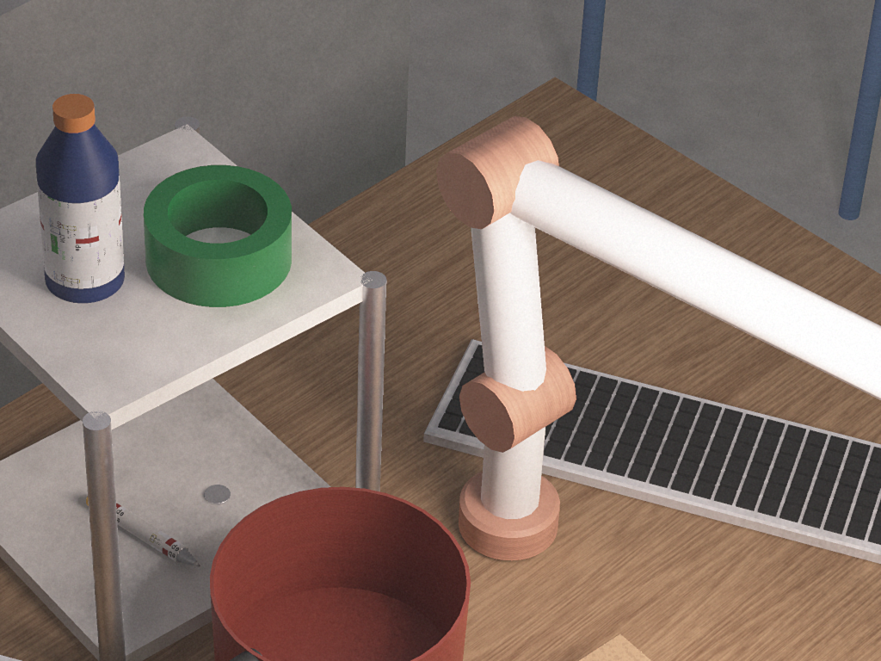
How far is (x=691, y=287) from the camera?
2029 mm

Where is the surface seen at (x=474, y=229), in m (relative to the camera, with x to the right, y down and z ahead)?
(0.026, -0.078, 2.092)

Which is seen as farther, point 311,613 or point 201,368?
point 311,613

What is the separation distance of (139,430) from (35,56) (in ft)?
1.306

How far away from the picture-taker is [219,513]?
2274 millimetres

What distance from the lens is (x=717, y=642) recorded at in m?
2.209

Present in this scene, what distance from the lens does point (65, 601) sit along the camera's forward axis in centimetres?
219.5

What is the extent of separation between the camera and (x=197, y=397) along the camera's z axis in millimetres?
2377

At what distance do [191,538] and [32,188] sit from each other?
50.5 centimetres

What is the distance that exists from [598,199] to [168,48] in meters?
0.738

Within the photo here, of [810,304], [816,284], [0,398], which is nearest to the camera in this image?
[810,304]

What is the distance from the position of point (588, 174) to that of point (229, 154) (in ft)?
1.292

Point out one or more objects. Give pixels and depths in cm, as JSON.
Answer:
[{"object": "marker", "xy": [153, 536], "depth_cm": 223.2}, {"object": "bottle", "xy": [79, 206], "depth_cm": 200.1}]

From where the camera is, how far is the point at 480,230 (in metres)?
2.085

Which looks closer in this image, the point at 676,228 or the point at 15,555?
the point at 676,228

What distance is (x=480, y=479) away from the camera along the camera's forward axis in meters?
2.288

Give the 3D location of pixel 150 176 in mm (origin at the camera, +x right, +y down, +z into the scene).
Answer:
(-232, -123, 2180)

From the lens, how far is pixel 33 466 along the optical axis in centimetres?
230.6
